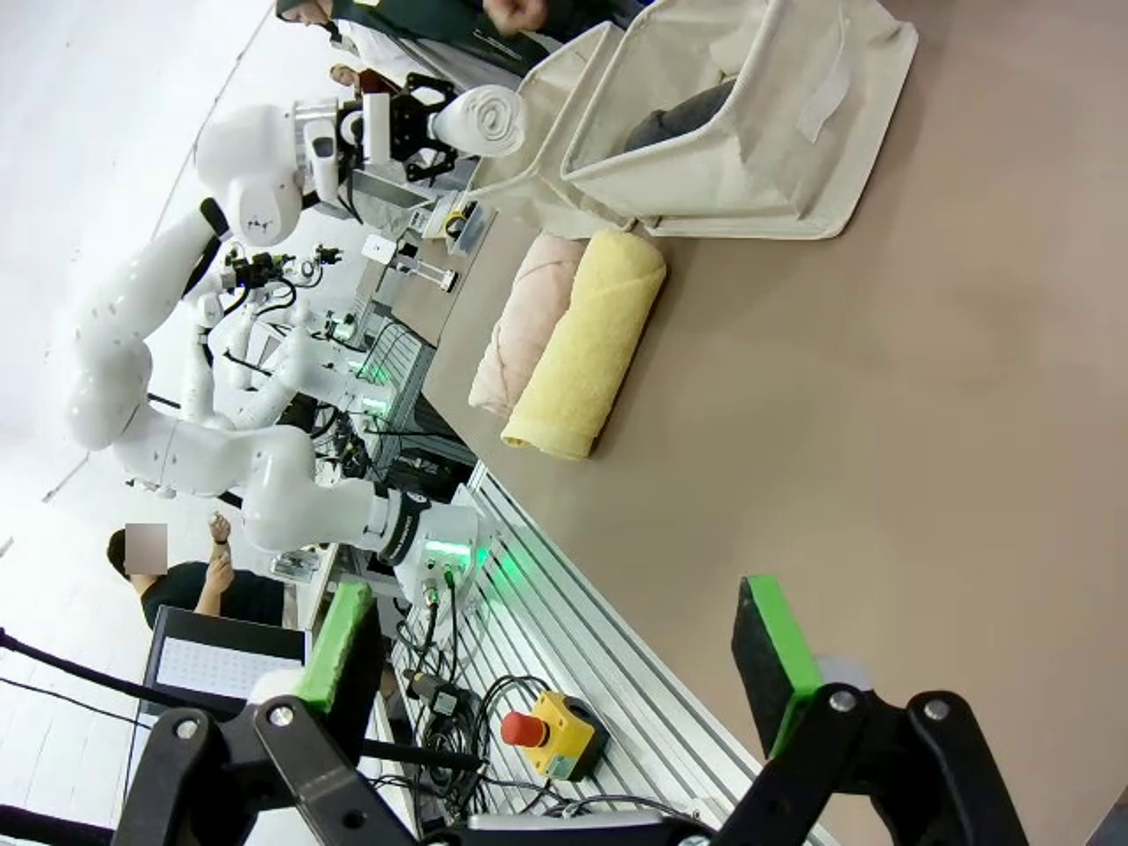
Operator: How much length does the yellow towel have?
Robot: 21 cm end to end.
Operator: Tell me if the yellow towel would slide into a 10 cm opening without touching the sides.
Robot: Yes
